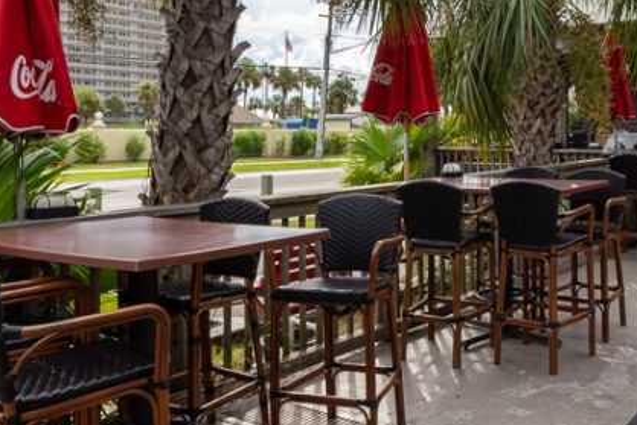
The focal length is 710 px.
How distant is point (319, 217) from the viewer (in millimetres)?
3640

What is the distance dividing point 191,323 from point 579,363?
2346 mm

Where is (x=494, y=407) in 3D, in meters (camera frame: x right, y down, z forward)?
(0.89, 0.97, 3.50)

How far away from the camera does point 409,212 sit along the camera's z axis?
423cm

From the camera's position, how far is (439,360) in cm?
434

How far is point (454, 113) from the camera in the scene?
22.5 ft

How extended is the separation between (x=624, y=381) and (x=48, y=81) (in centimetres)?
312

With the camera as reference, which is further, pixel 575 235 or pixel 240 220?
pixel 575 235

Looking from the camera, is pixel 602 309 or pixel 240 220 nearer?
pixel 240 220

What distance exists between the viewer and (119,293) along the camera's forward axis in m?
2.66

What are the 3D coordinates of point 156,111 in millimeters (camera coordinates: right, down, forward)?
(-798, -525, 3881)

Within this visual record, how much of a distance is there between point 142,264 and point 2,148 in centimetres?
154

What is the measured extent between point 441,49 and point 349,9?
2.45 m

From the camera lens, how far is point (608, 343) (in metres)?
4.36

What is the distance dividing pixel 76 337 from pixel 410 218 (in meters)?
1.94

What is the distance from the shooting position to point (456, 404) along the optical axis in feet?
11.8

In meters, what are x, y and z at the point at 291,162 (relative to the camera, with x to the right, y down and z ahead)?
(-1.29, -3.05, 43.54)

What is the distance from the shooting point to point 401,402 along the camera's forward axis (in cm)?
329

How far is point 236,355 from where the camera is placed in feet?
19.3

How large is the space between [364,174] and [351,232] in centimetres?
822
